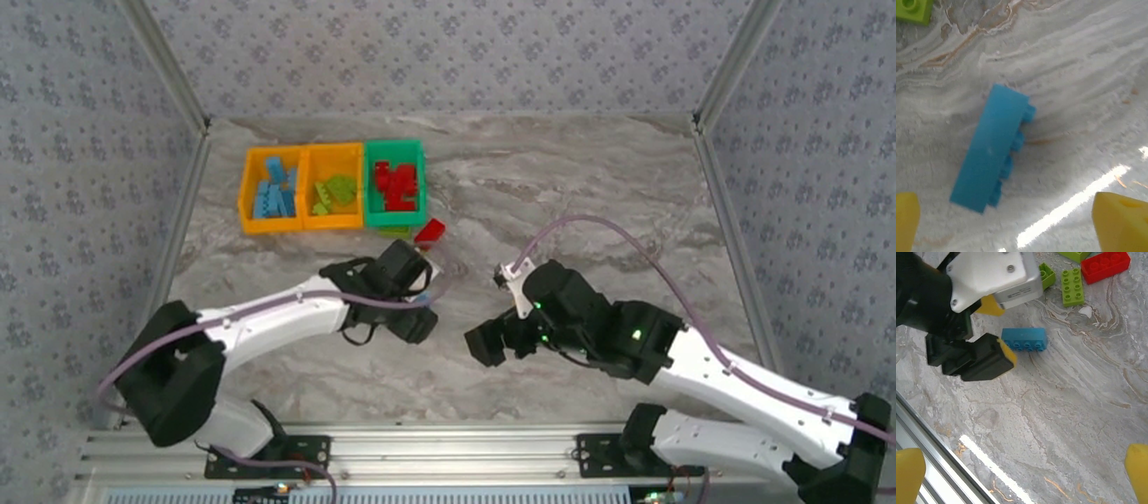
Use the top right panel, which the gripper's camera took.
Input: Looking at this frame, how far are the fingertips from the blue lego @ column 994, row 147?
[A] 19 millimetres
[B] 75 millimetres
[C] 47 millimetres
[D] 30 millimetres
Output: D
